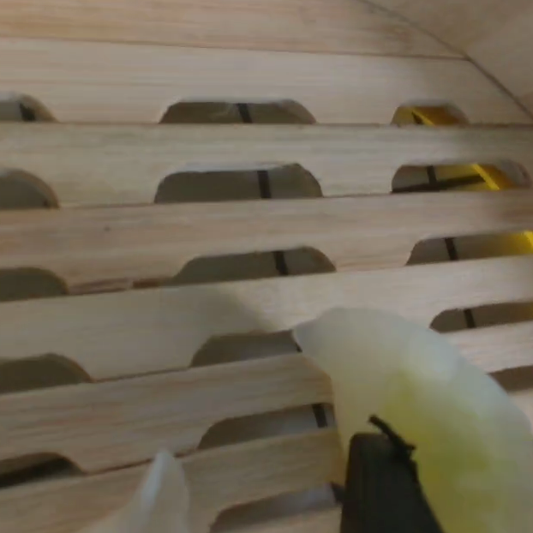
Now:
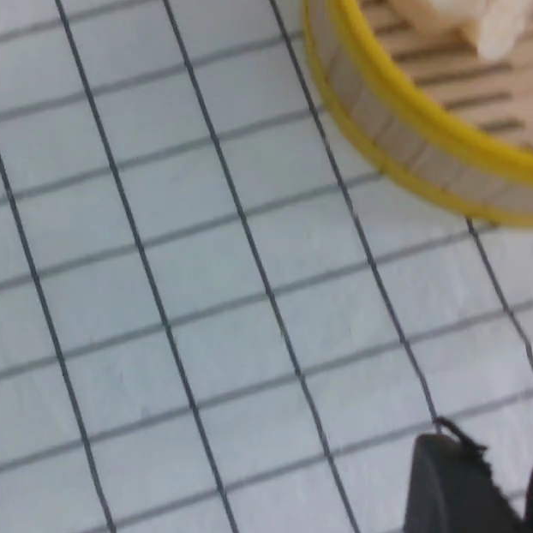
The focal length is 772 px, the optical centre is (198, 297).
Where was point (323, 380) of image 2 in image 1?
out of view
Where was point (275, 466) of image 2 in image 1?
out of view
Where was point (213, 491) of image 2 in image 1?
out of view
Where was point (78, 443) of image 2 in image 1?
out of view
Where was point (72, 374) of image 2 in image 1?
out of view
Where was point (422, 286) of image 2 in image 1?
out of view
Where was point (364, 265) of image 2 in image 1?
out of view
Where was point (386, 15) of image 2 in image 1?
out of view
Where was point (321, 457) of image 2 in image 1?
out of view
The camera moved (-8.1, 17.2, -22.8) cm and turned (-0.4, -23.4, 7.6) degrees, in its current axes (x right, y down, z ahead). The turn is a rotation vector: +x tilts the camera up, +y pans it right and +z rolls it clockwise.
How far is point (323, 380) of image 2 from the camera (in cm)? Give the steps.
Same point in image 1: out of view, so can't triangulate
Depth ≈ 33.5 cm
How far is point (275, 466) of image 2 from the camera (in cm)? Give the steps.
Same point in image 1: out of view, so can't triangulate
Depth ≈ 32.7 cm
